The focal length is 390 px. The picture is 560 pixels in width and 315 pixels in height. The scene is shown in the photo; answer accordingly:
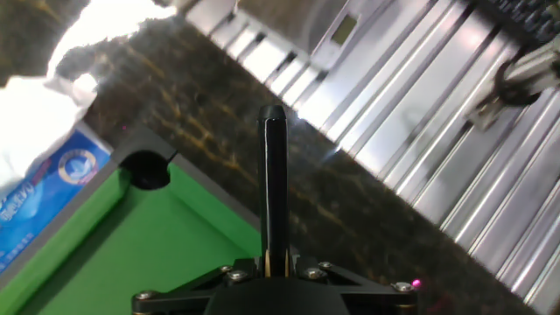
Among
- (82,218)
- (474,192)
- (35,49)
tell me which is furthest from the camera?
(474,192)

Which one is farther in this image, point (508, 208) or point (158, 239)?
point (508, 208)

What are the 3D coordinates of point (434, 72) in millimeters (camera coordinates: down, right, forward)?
(-93, 172, 451)

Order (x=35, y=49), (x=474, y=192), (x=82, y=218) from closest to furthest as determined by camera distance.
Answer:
1. (x=82, y=218)
2. (x=35, y=49)
3. (x=474, y=192)

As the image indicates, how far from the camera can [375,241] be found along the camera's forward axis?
15.94 inches

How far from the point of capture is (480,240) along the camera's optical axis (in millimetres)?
422

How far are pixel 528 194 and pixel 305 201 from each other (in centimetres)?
25.0

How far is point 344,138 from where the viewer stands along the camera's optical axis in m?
0.423

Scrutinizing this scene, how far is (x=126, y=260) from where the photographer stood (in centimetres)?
32.4

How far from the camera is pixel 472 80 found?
0.455 meters

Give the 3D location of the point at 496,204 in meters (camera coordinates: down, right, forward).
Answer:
(0.054, 0.232, 0.431)

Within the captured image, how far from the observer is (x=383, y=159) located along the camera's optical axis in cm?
42.5

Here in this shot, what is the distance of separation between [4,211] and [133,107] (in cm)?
14.3

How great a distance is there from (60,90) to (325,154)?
25.8 cm

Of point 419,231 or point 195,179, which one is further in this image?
point 419,231

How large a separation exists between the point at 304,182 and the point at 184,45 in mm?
192

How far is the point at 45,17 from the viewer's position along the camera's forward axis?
1.325 feet

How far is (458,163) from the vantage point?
435 mm

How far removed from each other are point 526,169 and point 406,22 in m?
0.213

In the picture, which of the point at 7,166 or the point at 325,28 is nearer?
the point at 7,166

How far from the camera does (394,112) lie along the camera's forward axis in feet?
1.430

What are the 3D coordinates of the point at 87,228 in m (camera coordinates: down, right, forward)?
(0.058, -0.153, 0.310)

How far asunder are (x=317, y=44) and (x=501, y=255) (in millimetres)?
299
